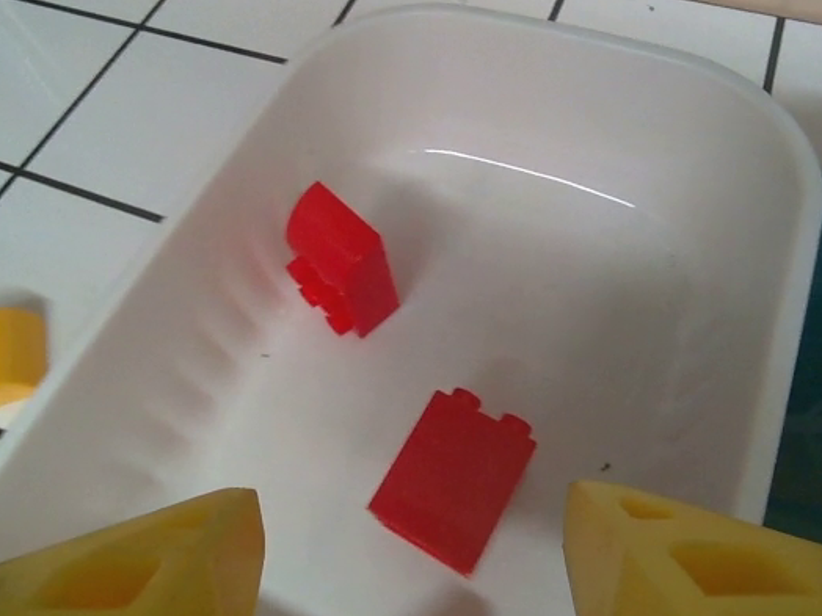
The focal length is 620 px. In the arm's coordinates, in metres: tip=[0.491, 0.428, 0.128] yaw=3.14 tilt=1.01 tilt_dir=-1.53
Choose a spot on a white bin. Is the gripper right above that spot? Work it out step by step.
White bin: pixel (711, 218)
Going straight down, the gripper lands at: (435, 590)
Error right in the image ~ 0.098 m
Error up in the image ~ 0.107 m
Image right, in the arm's axes = (cos(yaw), sin(yaw)) = (cos(3.14), sin(3.14)) = (-1.000, 0.002)
Image up, in the arm's axes = (-sin(yaw), cos(yaw)) = (-0.002, -1.000)
Move = error right * image right + error up * image up = 0.098 * (-1.000, 0.002) + 0.107 * (-0.002, -1.000) = (-0.098, -0.107) m
Target = tip + move = (0.491, 0.428) + (-0.098, -0.107) = (0.393, 0.321) m
Distance to move = sqrt((-0.098)**2 + (-0.107)**2) = 0.145 m
Lined up (within 0.02 m)? 0.145 >= 0.02, so no
